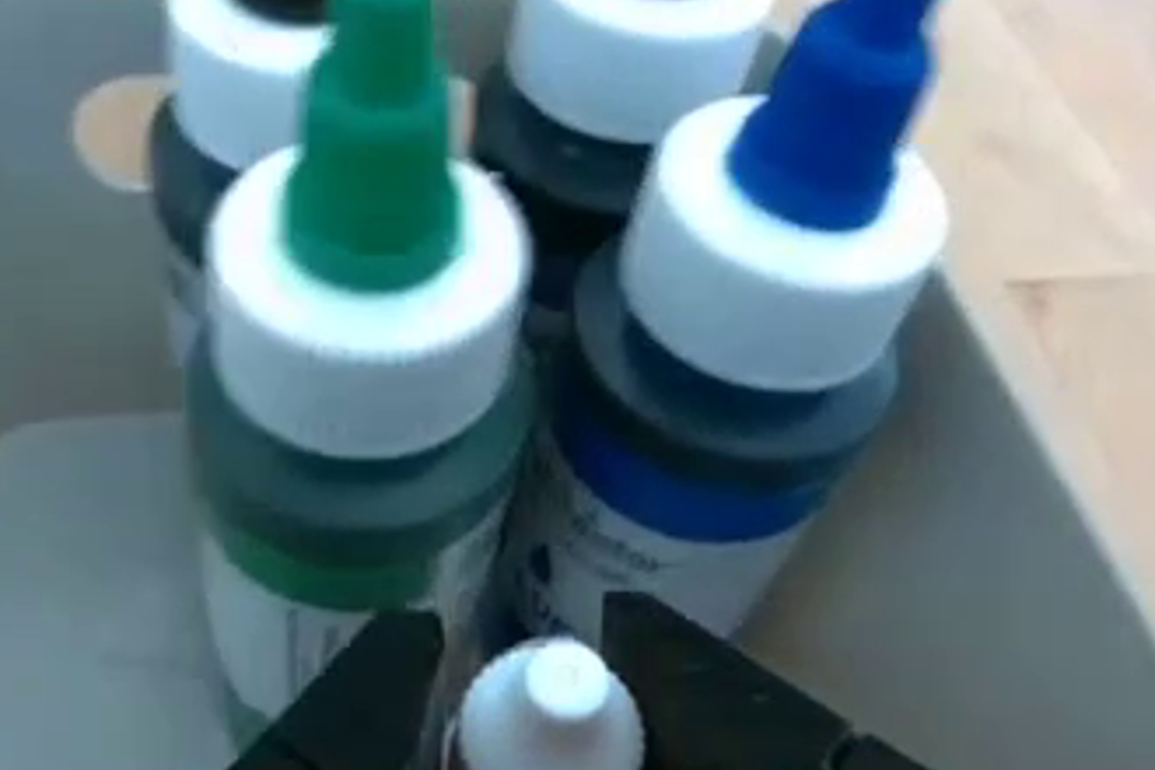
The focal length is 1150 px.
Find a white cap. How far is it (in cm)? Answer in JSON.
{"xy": [768, 299], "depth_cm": 10.3}
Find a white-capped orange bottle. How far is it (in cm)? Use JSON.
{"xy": [540, 747], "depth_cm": 8.4}
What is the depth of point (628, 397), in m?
0.115
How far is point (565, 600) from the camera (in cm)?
14.3
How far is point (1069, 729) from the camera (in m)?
0.109
